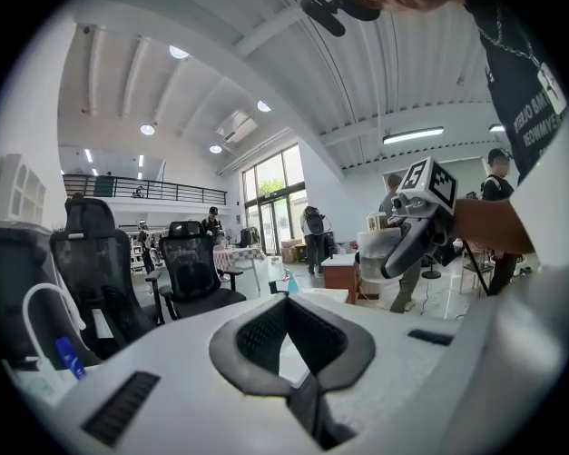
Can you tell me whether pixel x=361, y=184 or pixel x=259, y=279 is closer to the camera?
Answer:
Pixel x=259, y=279
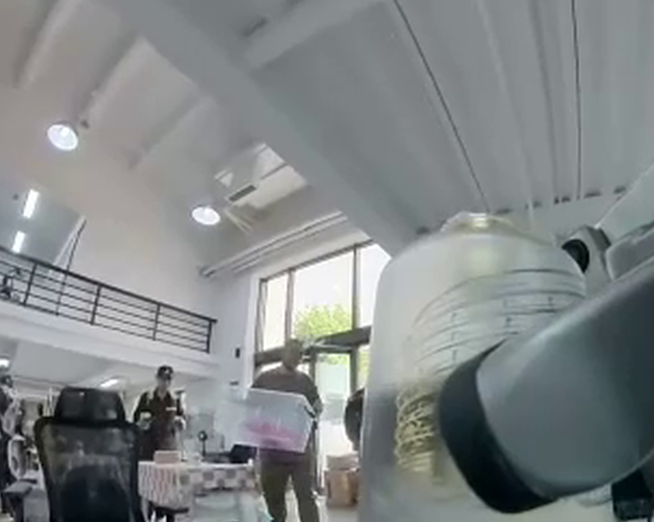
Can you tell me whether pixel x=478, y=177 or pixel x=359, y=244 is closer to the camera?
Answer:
Pixel x=478, y=177
